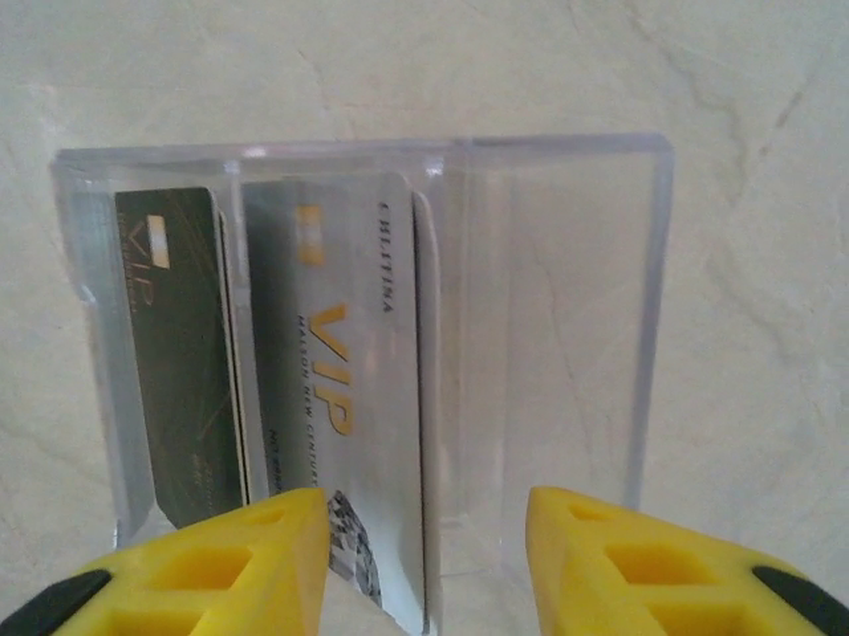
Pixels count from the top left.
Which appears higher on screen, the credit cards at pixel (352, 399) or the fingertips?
the credit cards at pixel (352, 399)
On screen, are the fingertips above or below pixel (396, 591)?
above
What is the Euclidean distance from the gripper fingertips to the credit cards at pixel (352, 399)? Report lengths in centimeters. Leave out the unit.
2.5
